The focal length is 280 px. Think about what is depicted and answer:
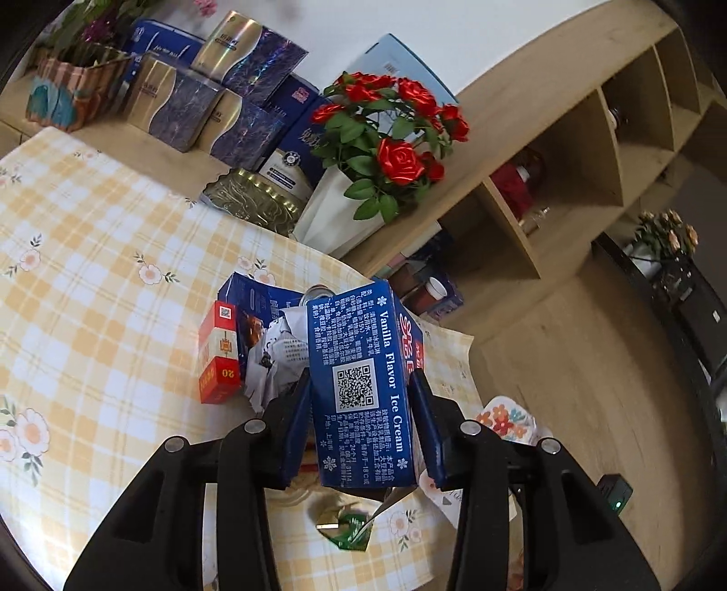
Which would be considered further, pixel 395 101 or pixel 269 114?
pixel 269 114

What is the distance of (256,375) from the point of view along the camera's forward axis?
23.9 cm

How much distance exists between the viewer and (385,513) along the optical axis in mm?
288

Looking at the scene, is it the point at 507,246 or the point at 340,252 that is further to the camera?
the point at 507,246

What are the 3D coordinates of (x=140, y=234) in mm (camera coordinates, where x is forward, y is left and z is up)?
(269, 284, 87)

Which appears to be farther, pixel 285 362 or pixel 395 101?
pixel 395 101

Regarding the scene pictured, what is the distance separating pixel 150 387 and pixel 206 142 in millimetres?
575

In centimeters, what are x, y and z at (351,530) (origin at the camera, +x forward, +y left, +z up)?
(21.7, 1.0, -23.5)

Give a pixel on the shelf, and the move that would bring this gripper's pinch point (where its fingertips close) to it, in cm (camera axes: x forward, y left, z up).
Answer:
[567, 151], offset (49.4, -67.3, 52.7)

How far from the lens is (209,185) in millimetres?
460

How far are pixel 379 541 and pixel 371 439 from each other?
29.3cm

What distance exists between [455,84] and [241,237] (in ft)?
2.394

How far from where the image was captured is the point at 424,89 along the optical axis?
342mm

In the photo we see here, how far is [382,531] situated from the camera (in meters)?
0.266

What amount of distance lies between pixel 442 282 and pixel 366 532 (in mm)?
777

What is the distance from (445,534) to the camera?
1.054 feet

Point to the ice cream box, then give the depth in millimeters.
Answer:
(363, 390), 103 millimeters

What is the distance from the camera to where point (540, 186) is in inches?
30.48

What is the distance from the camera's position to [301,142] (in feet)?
1.979
